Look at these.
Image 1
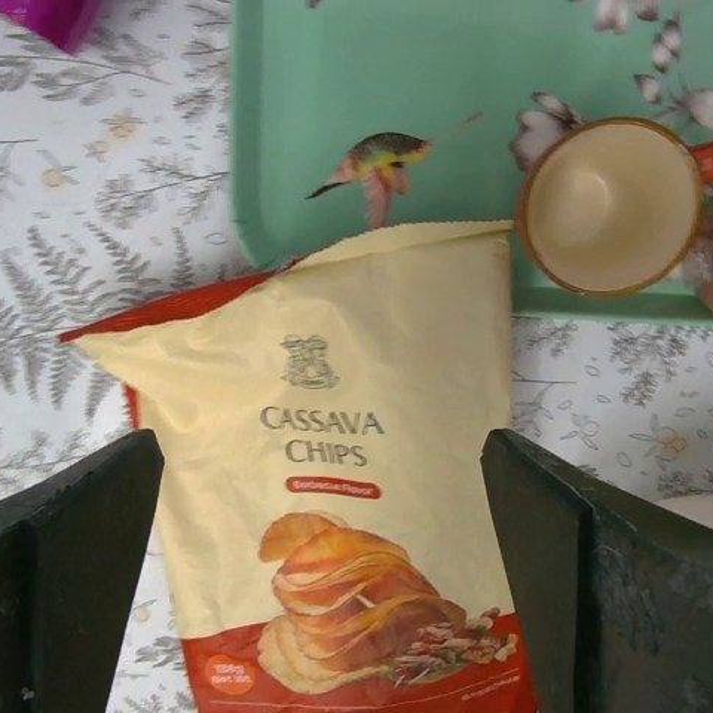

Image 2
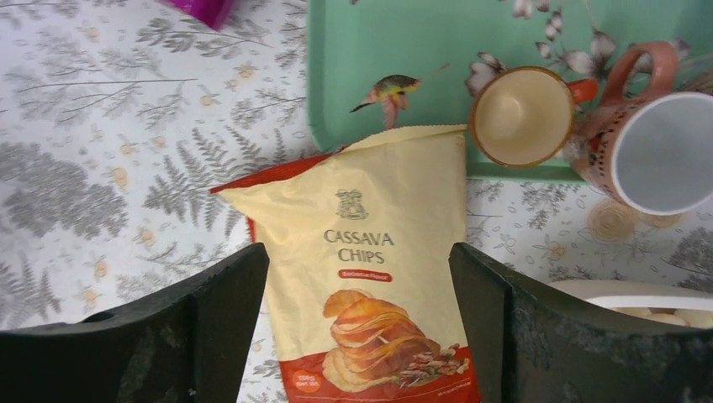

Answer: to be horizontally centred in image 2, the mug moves left.
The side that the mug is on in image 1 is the right.
